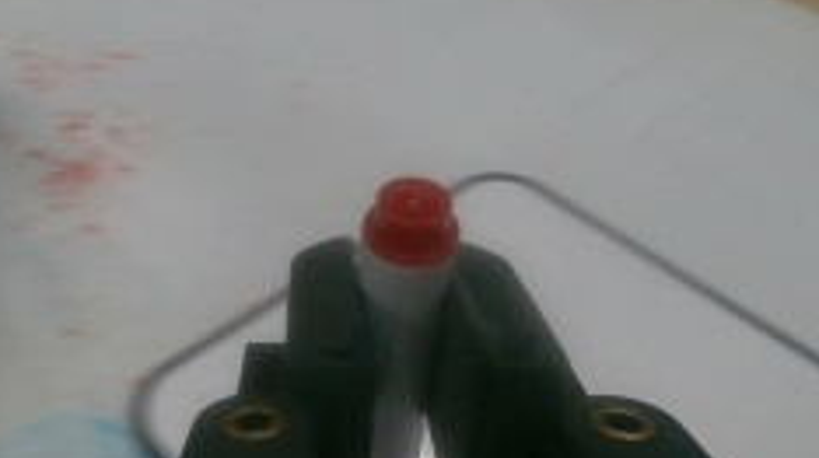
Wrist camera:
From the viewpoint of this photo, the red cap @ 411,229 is 8.8 centimetres away.
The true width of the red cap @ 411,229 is 1.1 centimetres.
